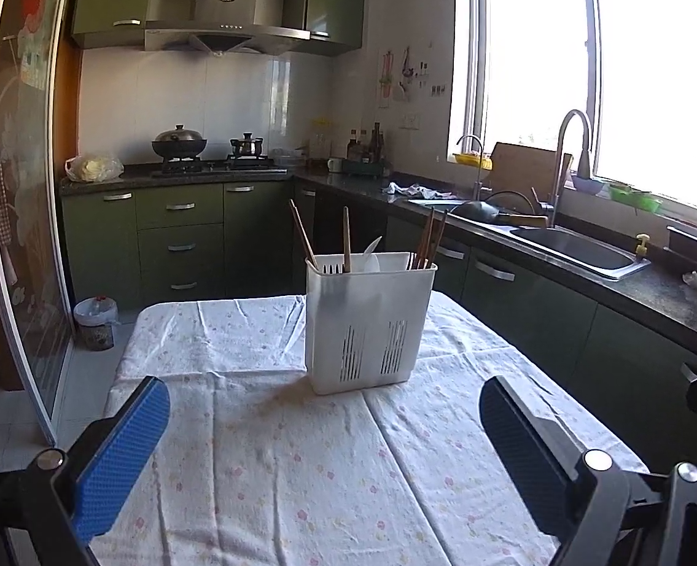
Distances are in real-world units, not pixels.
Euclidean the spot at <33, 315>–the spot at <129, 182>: 833 mm.
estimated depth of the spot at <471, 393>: 461 mm.
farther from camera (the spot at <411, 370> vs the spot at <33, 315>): The spot at <33, 315>.
